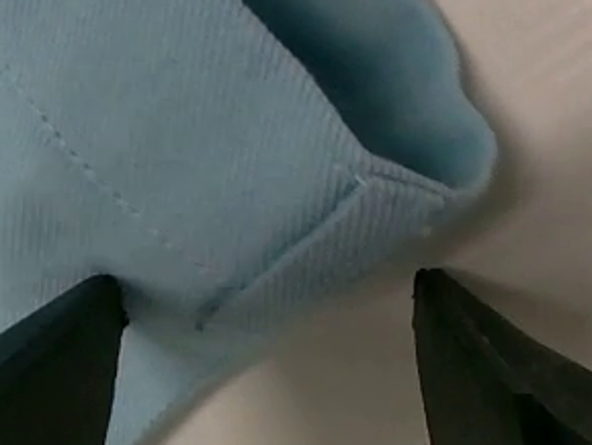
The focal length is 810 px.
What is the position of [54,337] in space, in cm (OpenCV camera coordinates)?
(-3.3, 1.6, 11.1)

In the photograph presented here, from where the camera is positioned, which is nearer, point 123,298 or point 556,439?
point 556,439

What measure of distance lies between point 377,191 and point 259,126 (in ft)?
0.07

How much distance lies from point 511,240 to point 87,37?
0.269ft

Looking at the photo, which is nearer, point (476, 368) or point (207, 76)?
point (476, 368)

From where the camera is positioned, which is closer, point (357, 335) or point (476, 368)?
point (476, 368)

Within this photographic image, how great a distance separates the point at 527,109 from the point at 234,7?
0.174 ft

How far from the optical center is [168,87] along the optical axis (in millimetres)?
130

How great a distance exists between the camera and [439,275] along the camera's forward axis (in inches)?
5.49

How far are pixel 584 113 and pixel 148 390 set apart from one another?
0.319 ft

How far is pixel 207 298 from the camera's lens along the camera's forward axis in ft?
0.46

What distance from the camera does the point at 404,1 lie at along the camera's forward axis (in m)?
0.13

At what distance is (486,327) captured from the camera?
112 mm

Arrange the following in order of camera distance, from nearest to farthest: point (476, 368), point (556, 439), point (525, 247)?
1. point (556, 439)
2. point (476, 368)
3. point (525, 247)

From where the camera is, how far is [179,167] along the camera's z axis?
133 mm

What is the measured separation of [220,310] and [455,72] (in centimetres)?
5.6

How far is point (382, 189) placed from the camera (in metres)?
0.12

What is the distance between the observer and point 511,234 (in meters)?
0.15

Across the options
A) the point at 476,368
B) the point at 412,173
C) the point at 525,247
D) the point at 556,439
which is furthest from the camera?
the point at 525,247

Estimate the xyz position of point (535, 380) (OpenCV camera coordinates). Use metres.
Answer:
(0.027, 0.018, 0.093)

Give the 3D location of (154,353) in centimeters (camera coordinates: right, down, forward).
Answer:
(-2.7, 2.5, 15.6)

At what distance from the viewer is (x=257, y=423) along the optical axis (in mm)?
191
